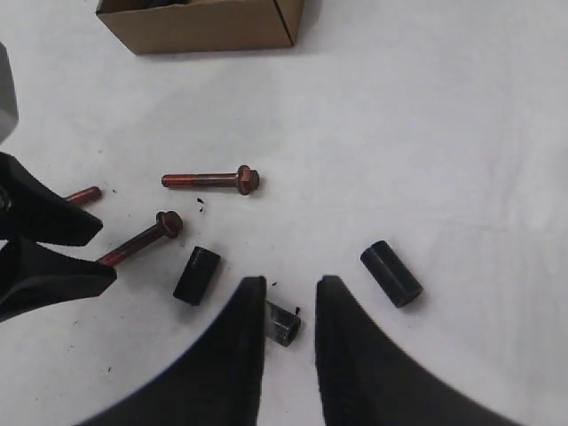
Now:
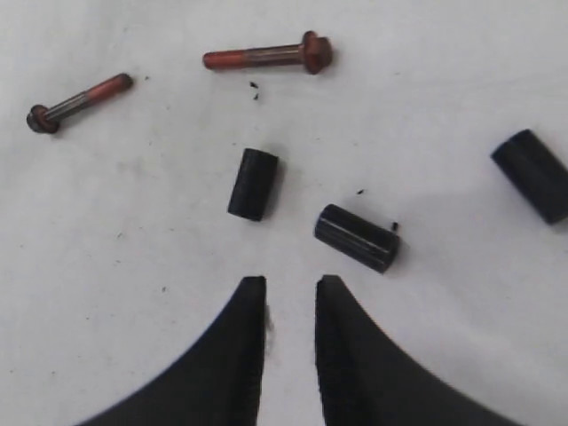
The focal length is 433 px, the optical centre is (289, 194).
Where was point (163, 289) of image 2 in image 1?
[109, 369]
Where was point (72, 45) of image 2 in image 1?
[53, 162]
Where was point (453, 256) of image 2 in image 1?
hidden
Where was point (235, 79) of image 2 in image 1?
[186, 195]
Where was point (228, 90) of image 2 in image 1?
[180, 203]
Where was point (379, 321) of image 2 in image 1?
[285, 387]
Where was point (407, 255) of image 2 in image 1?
[307, 332]
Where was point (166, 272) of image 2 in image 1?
[114, 352]
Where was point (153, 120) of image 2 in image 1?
[116, 224]
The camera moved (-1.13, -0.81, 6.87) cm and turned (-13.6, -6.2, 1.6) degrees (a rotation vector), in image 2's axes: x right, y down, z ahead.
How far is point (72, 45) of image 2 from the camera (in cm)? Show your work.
In image 1: (53, 162)
Lens distortion: small
Corrected for the turn = (53, 162) rotated by (13.6, 6.2, -1.6) degrees = (100, 65)
Disparity in x = 100 - 72 = 28 px
Pixels from centre = 100 - 289 = -189 px
Depth = (focal length * move right - pixels from centre * move ahead) / disparity = (433 * (-1.13) - (-189) * 6.87) / 28 = (-489.29 - (-1298.43)) / 28 = 809.14 / 28 = 28.9 cm
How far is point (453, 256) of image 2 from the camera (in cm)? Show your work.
In image 1: hidden, so can't triangulate
Depth: about 17.5 cm
